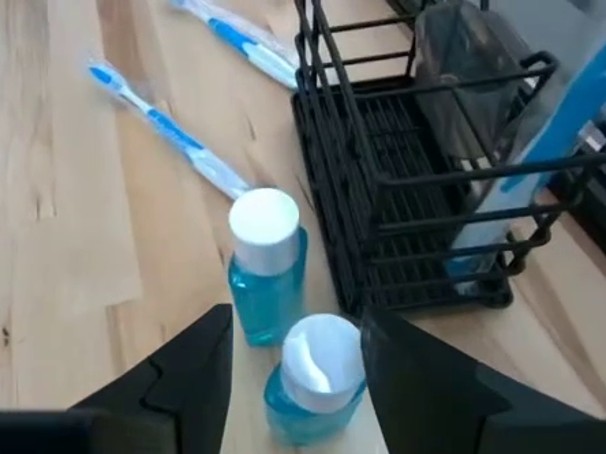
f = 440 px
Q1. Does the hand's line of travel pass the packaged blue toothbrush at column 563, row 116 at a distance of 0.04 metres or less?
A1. no

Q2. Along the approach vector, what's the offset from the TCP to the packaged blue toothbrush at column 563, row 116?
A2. 34 millimetres more.

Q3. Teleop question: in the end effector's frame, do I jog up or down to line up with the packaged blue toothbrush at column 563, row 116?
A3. Go up.

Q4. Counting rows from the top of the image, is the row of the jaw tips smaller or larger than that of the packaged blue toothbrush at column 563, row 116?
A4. The row number is larger for the jaw tips.

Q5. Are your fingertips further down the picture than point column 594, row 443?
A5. No.

